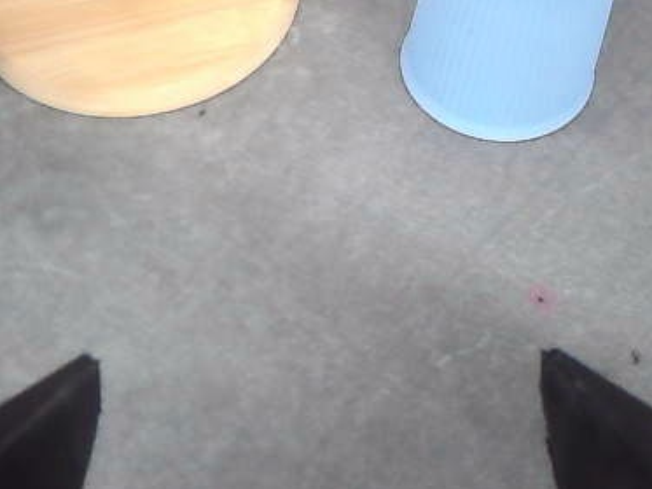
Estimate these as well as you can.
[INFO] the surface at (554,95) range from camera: 31.2 cm.
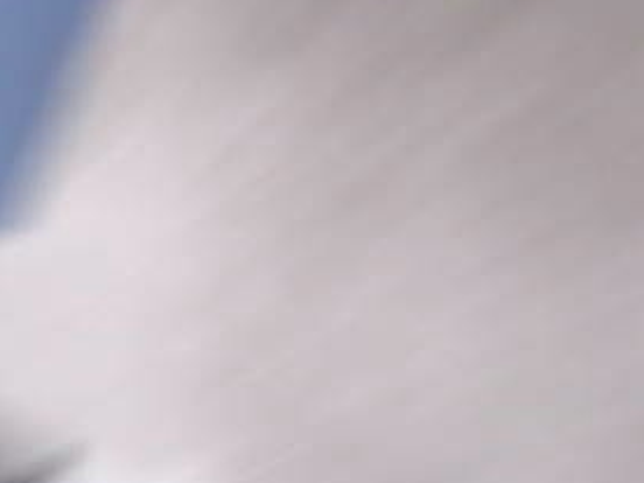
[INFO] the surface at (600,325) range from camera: 24.6 cm.
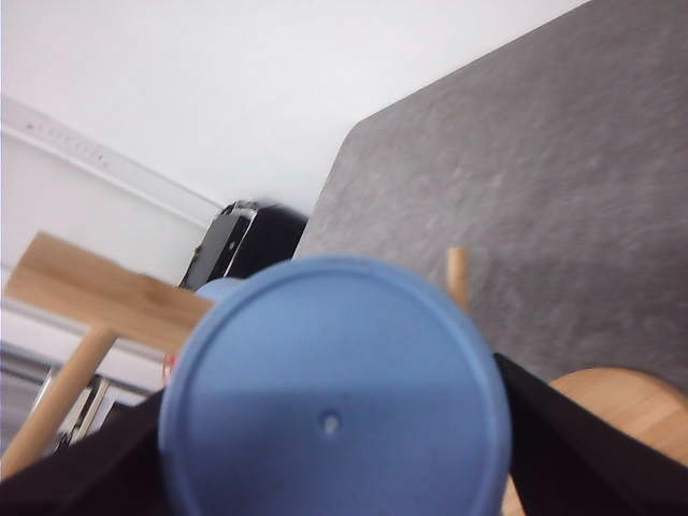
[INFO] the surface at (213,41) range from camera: 94.1 cm.
